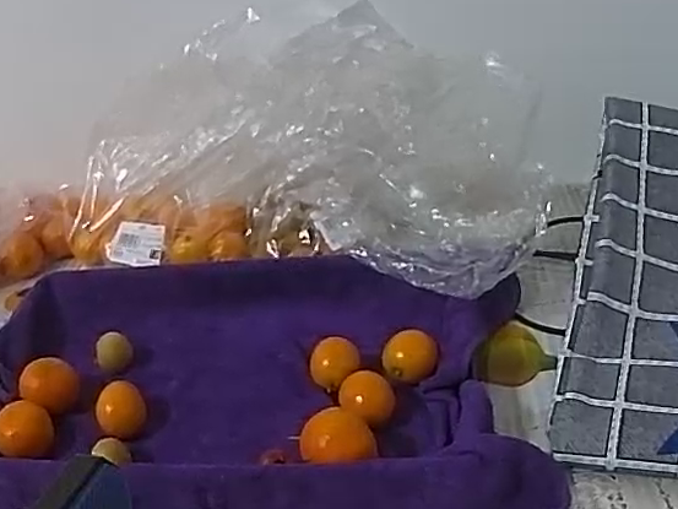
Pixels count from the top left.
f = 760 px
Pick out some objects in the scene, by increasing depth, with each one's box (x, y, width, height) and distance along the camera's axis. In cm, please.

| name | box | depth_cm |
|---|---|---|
| orange fruit | [298, 406, 80, 58] | 38.5 |
| orange fruit | [96, 379, 51, 61] | 42.5 |
| orange fruit | [337, 369, 59, 59] | 42.8 |
| orange fruit | [17, 357, 63, 60] | 44.0 |
| orange fruit | [309, 336, 53, 58] | 45.7 |
| orange fruit | [381, 329, 58, 55] | 45.8 |

